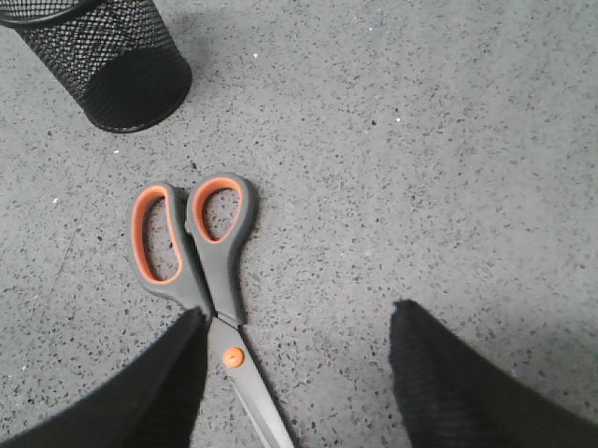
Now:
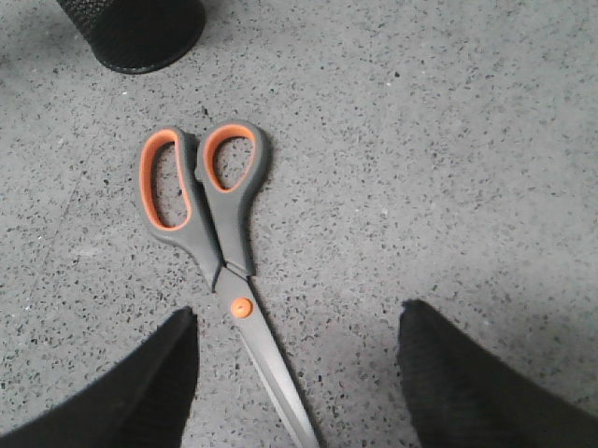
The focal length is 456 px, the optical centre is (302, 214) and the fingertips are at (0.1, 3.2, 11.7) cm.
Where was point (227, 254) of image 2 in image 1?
[218, 304]
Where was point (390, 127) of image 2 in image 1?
[369, 172]
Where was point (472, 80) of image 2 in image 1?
[444, 125]
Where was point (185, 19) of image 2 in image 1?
[172, 79]
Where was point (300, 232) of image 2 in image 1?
[288, 279]
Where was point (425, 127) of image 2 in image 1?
[403, 171]
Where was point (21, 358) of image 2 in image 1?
[18, 419]
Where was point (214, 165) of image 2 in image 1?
[203, 217]
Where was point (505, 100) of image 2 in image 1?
[476, 142]
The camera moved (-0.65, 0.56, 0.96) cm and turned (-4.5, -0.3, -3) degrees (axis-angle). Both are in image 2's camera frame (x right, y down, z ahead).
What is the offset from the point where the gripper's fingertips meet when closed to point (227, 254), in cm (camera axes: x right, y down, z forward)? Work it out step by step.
Same point in image 1: (218, 304)
Lens distortion: small
Without the rotation = (218, 304) rotated by (4.5, 0.3, 3) degrees = (218, 263)
Parallax in x = 218 - 227 = -9 px, too small to triangulate
Depth ≈ 23.4 cm
Right of the camera = (x - centre x) × depth / focal length = (227 - 302) × 23.4 / 456 = -3.8 cm
Down from the camera = (y - centre y) × depth / focal length = (254 - 214) × 23.4 / 456 = 2.1 cm
From the fingertips = (right, down, depth) - fingertips = (-3.8, 2.1, 23.4) - (0.1, 3.2, 11.7) = (-3.9, -1.1, 11.7) cm
If I closed now, would that point be between the fingertips? no
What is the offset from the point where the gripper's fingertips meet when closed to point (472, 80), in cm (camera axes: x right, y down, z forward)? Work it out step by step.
Same point in image 1: (444, 125)
Lens distortion: small
Without the rotation = (444, 125) rotated by (4.5, 0.3, 3) degrees = (455, 95)
Parallax in x = 455 - 472 = -17 px
Pixels from centre = 455 - 302 = 153 px
Depth = (focal length × move right - pixels from centre × move ahead) / parallax = (456 × (-0.65) - 153 × 0.96) / (-17) = (-296.4 - 146.88) / (-17) = -443.28 / (-17) = 26.1 cm
Right of the camera = (x - centre x) × depth / focal length = (472 - 302) × 26.1 / 456 = 9.7 cm
Down from the camera = (y - centre y) × depth / focal length = (80 - 214) × 26.1 / 456 = -7.7 cm
From the fingertips = (right, down, depth) - fingertips = (9.7, -7.7, 26.1) - (0.1, 3.2, 11.7) = (9.6, -10.9, 14.4) cm
If I closed now, would that point be between the fingertips? no
